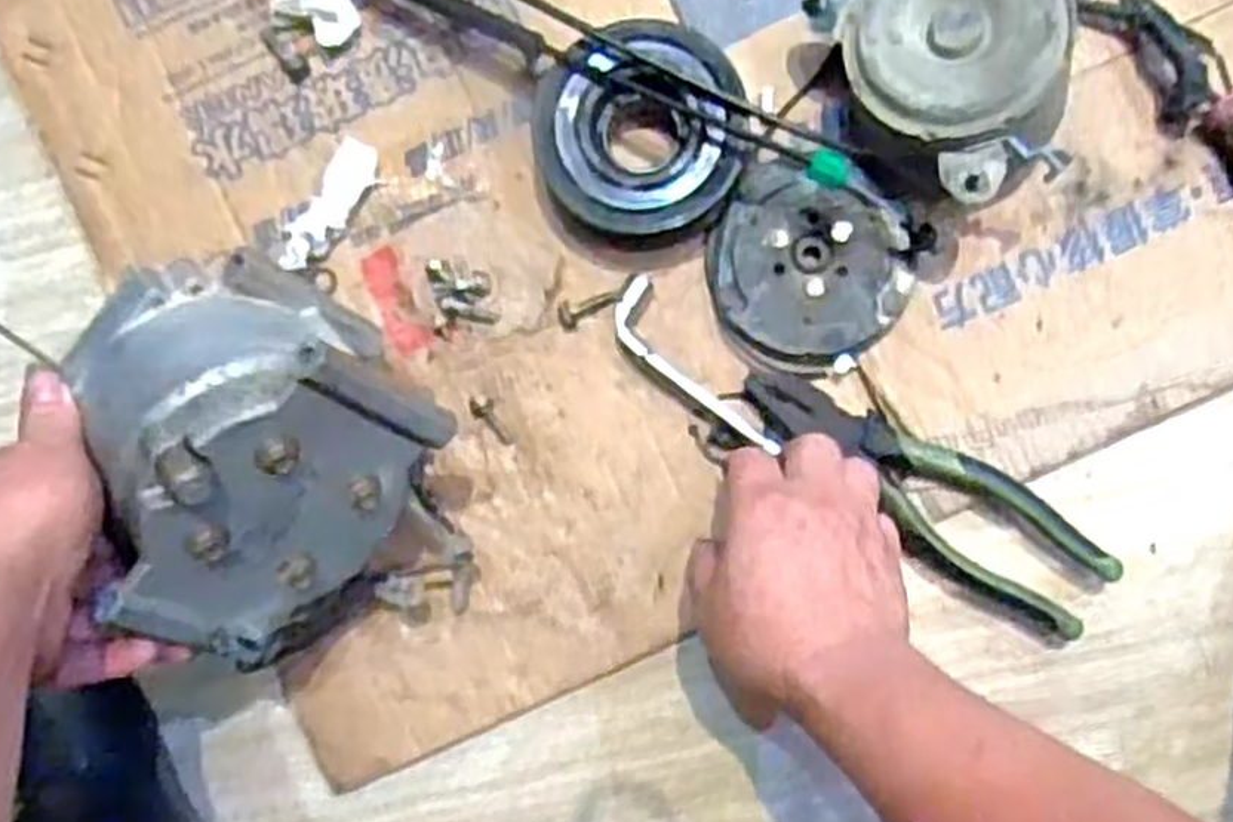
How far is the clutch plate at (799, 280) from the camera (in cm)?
56.0
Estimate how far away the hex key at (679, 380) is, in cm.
56.0
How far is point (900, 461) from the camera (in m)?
0.537
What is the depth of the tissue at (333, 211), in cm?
58.5
